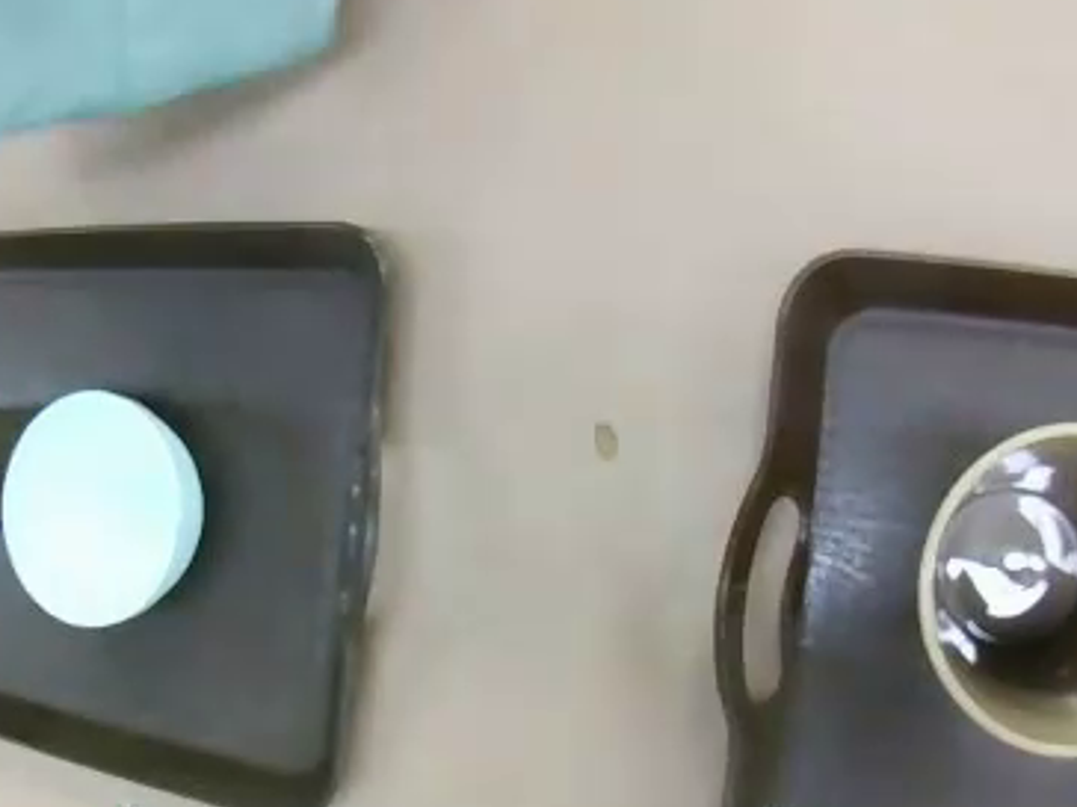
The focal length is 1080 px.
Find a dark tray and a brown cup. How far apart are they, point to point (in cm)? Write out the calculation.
Dark tray: at (241, 329), depth ≈ 56.5 cm
Brown cup: at (1069, 580), depth ≈ 36.3 cm
Offset in the image plane ≈ 36.9 cm
Depth offset = 56.5 - 36.3 = 20.2 cm
Straight-line distance = sqrt(offset in the image plane^2 + depth offset^2) = sqrt(36.9^2 + 20.2^2) = 42.1 cm
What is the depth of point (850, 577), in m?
0.422
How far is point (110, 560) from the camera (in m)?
0.554
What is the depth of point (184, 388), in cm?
58.8
